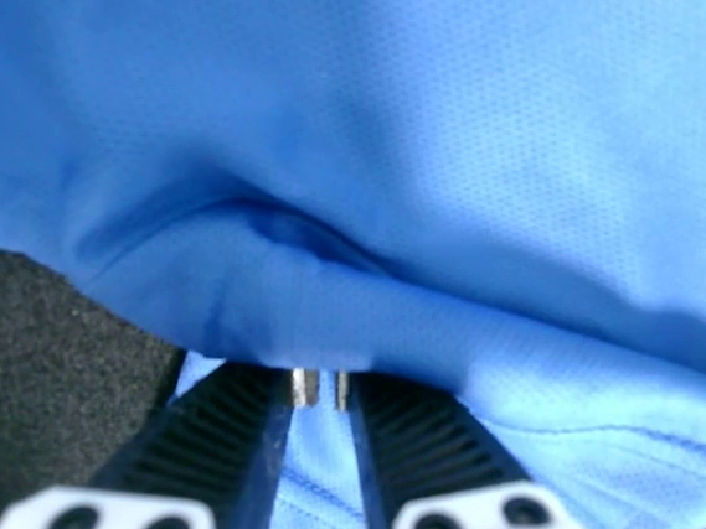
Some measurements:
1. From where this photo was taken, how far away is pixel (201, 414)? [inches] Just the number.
3.8
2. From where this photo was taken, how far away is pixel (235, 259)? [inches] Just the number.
4.5
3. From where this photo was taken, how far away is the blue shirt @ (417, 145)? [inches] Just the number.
4.3
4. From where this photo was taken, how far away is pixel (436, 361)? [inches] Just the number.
4.4
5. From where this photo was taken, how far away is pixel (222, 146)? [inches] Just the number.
4.3
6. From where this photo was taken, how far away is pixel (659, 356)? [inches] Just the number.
5.0
